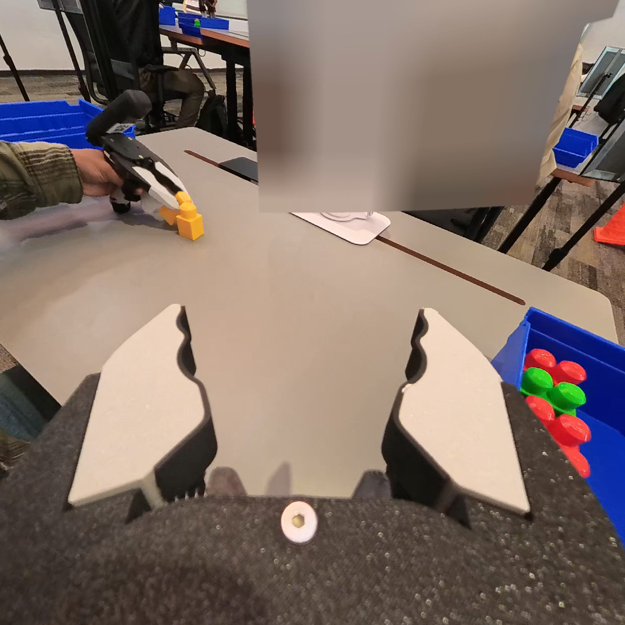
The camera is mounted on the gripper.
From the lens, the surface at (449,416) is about 2.9 in away.
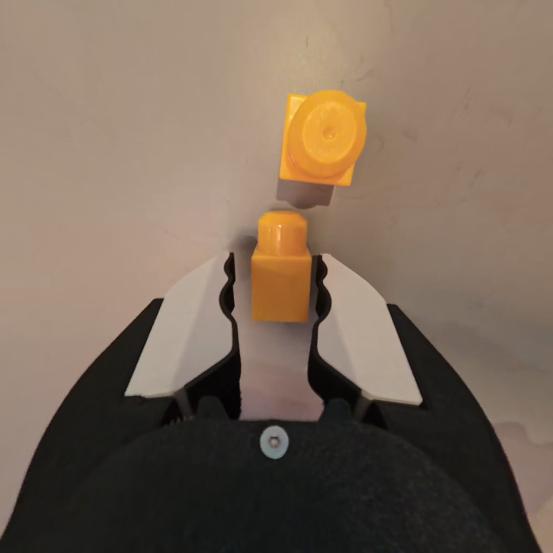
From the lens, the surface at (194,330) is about 3.1 in away.
